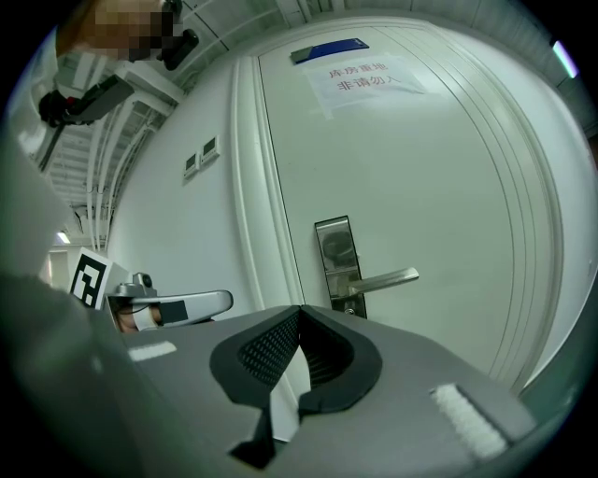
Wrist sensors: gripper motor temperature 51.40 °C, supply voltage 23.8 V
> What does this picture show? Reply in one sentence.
A wide-angle view shows a gripper in front of a closed pale door with a metal lever handle and a paper sign with red writing.
> Which sits further from the lens, the spot at pixel (250, 336) or the spot at pixel (349, 158)?
spot at pixel (349, 158)
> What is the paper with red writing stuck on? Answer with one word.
Door
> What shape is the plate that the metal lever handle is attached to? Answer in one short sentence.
The plate is a tall, narrow rectangle.
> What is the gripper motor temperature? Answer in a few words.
51.40 °C
